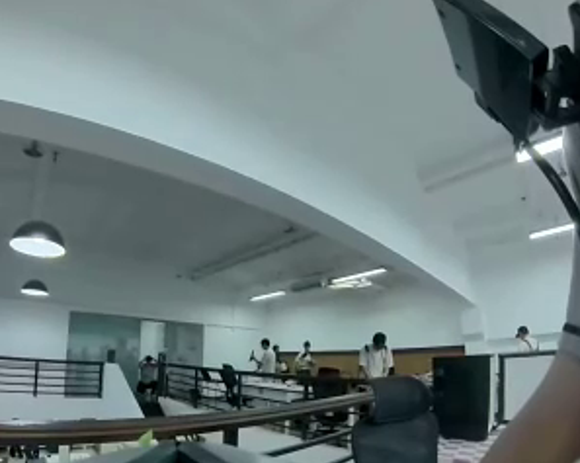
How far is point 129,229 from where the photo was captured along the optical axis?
179.44 inches

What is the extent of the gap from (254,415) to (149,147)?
4.439ft

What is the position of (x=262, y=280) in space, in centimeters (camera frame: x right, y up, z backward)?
(-64.1, -119.5, -734.9)

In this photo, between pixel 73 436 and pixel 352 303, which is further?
pixel 352 303

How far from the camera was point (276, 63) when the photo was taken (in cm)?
235.4

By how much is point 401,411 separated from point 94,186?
4.03 meters

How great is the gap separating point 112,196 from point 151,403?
4837 mm

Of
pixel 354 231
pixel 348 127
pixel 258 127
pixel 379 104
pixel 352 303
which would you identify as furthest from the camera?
pixel 352 303

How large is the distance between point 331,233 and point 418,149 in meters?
2.35

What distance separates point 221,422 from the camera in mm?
1092

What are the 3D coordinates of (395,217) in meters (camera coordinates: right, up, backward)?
(1.043, 0.149, -3.117)

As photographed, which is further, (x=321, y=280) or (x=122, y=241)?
(x=321, y=280)

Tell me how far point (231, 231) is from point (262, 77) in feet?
10.77

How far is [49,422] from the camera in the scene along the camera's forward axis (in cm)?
61.1

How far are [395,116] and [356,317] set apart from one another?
14.805ft

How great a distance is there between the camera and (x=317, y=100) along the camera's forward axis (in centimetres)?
264.1

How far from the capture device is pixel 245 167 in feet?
5.21

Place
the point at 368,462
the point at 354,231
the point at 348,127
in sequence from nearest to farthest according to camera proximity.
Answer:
the point at 368,462, the point at 354,231, the point at 348,127

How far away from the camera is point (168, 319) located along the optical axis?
20.733 feet

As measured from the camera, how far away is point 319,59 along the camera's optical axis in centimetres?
277.4

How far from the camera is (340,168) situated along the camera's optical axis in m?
2.48

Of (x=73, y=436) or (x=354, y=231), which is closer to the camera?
(x=73, y=436)

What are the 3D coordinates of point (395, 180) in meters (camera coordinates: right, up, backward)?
(1.169, 0.567, -3.492)
